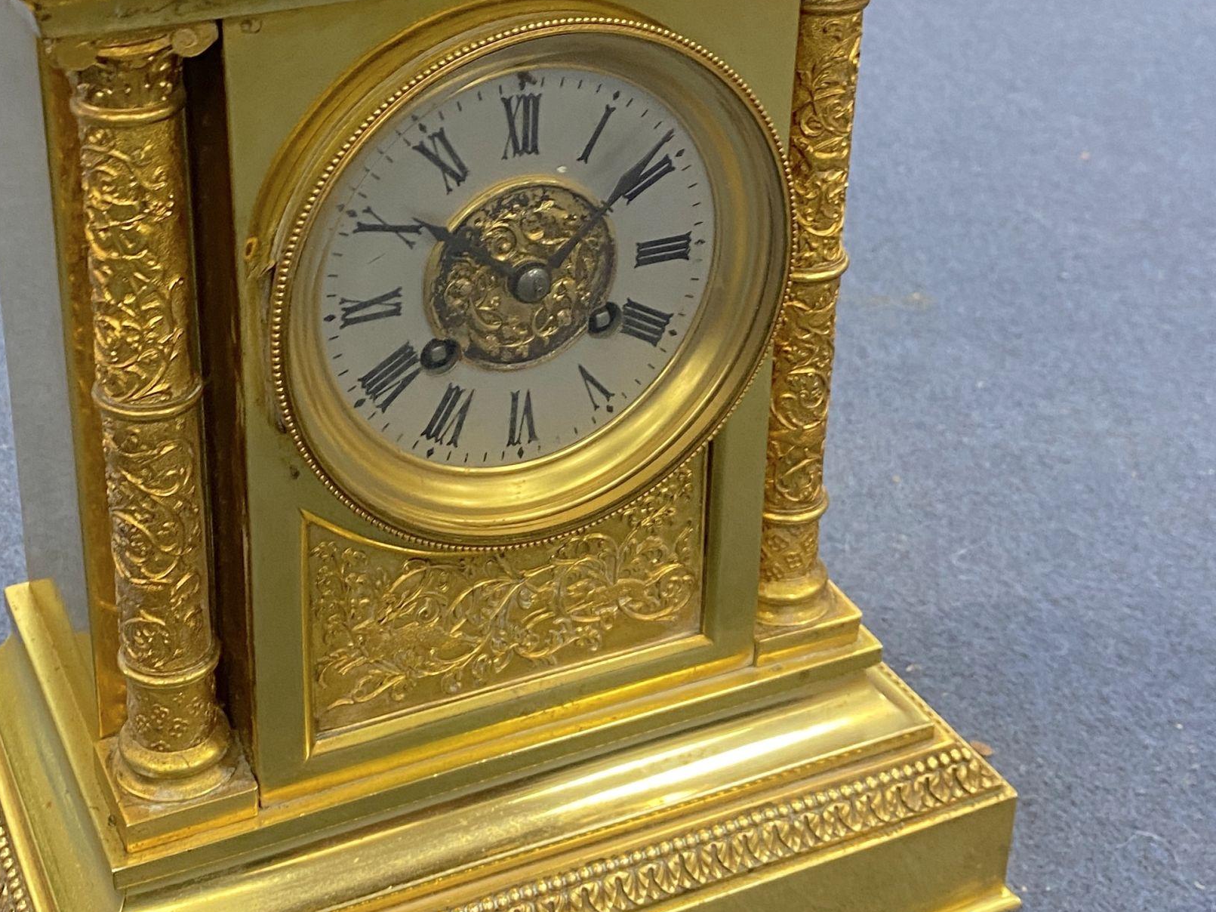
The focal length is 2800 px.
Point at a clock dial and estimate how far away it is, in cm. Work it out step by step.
Position in the image: (521, 272)
Endpoints: (329, 484), (714, 61)
Apparent span = sqrt((714 - 329)**2 + (484 - 61)**2) = 572 px
Real span ~ 12.6 cm
Distance = focal length * real span / apparent span = 2800 * 12.6 / 572 = 61.7 cm
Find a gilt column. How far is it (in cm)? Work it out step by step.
Position in the image: (148, 408)
Endpoints: (127, 43), (175, 793)
Apparent span = sqrt((175 - 127)**2 + (793 - 43)**2) = 752 px
Real span ~ 15.9 cm
Distance = focal length * real span / apparent span = 2800 * 15.9 / 752 = 59.2 cm
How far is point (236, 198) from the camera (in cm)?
58.6
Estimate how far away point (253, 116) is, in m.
0.579
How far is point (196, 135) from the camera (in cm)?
59.6
